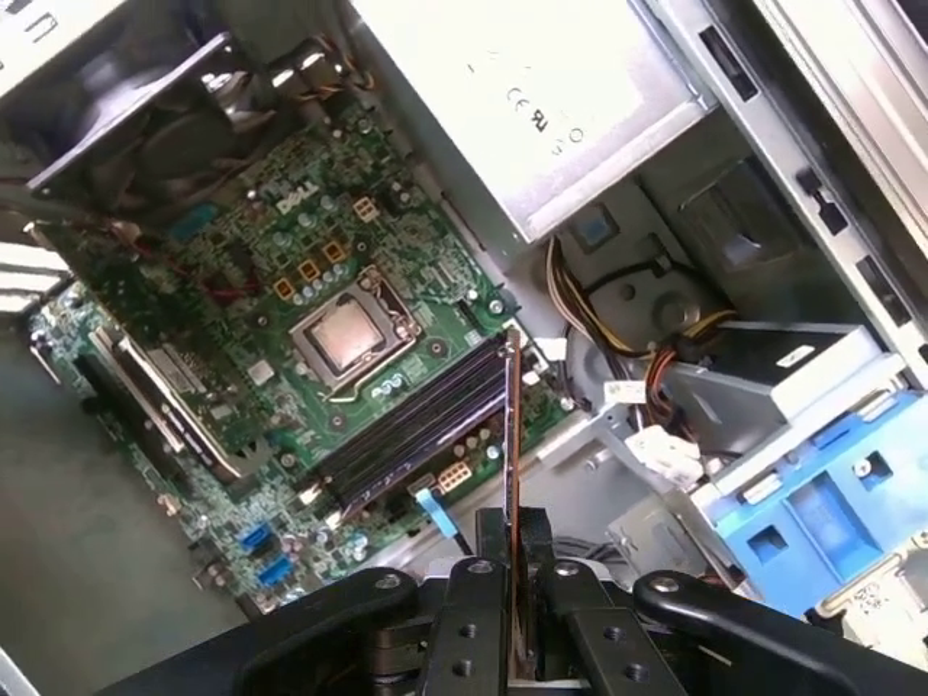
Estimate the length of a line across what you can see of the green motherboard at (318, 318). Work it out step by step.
True size ≈ 24.5 cm
Edges: (126, 454), (451, 226)
Size in the image = √((451 − 126)² + (454 − 226)²) = 397 px
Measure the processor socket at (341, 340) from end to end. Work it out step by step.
True size ≈ 6.7 cm
Edges: (309, 364), (400, 299)
Size in the image = √((400 − 309)² + (364 − 299)²) = 112 px
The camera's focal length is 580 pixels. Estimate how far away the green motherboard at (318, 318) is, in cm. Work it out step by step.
Depth = focal length × true size / size in the image = 580 × 24.5 / 397 = 35.8 cm
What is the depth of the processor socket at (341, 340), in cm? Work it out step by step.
Depth = focal length × true size / size in the image = 580 × 6.7 / 112 = 34.7 cm
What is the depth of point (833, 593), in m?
0.196
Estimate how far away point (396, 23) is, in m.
0.194
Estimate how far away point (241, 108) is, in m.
0.244
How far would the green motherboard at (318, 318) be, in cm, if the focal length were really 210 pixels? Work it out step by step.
Depth = focal length × true size / size in the image = 210 × 24.5 / 397 = 13.0 cm
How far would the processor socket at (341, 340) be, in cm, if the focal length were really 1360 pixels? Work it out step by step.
Depth = focal length × true size / size in the image = 1360 × 6.7 / 112 = 81.4 cm
